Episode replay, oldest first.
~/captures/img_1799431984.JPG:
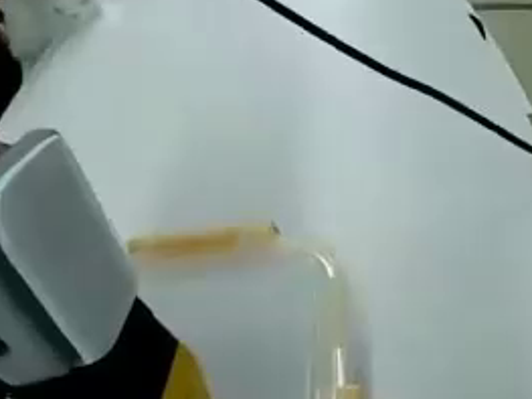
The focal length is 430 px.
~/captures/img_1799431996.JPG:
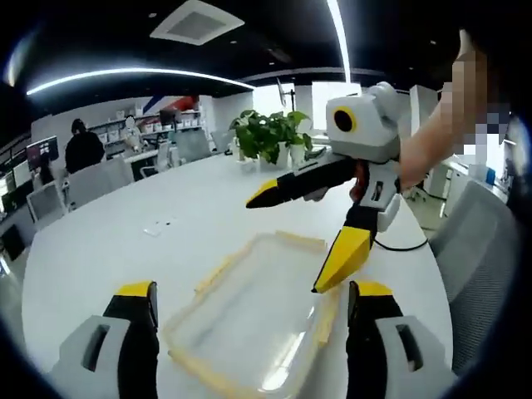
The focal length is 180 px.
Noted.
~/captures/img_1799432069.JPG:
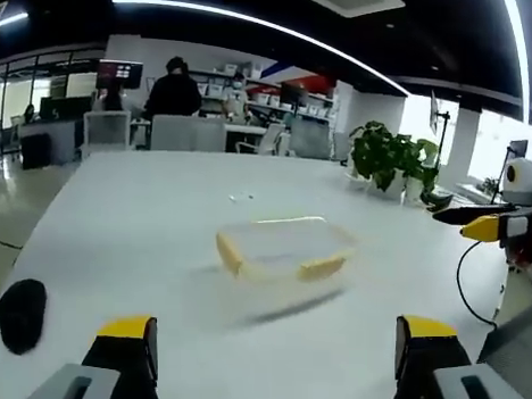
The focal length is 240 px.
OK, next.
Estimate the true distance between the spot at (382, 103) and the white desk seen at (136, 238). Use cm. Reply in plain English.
About 698 cm apart.
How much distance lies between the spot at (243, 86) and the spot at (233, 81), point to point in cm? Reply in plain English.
Just about 25 cm.
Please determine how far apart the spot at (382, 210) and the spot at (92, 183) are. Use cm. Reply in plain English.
roughly 87 cm
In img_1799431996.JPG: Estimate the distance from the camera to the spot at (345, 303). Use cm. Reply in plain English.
About 18 cm.
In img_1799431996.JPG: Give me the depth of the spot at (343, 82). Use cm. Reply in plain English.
427 cm.
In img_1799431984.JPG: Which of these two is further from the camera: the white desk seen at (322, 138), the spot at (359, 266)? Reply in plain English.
The white desk seen at (322, 138) lies farther out.
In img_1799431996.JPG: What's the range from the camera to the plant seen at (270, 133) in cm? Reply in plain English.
Somewhere near 68 cm.
